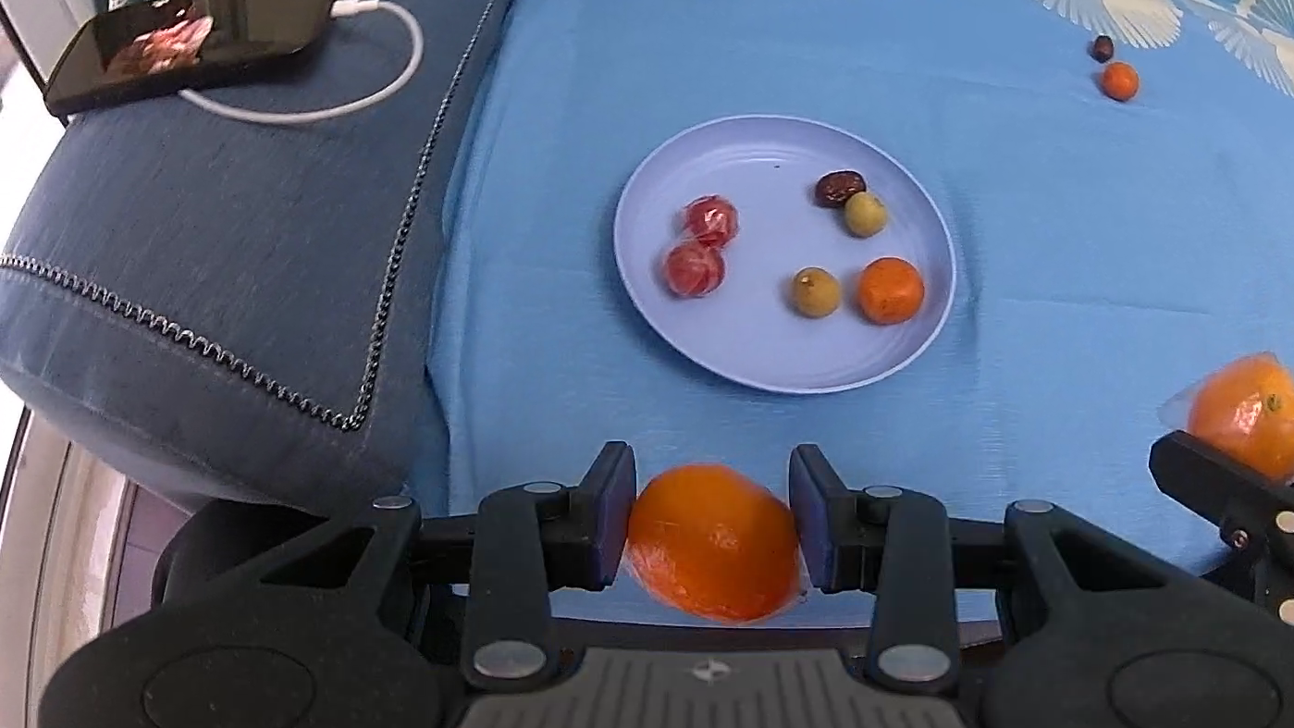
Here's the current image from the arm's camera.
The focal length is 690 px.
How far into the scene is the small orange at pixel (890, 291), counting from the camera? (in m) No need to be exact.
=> 0.37 metres
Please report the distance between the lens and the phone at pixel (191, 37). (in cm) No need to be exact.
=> 24 centimetres
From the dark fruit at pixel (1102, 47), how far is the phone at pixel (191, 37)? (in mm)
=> 697 millimetres
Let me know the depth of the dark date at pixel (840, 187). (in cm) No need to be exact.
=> 41 centimetres
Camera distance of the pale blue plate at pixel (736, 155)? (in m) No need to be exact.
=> 0.43 metres
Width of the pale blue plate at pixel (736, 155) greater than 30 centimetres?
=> No
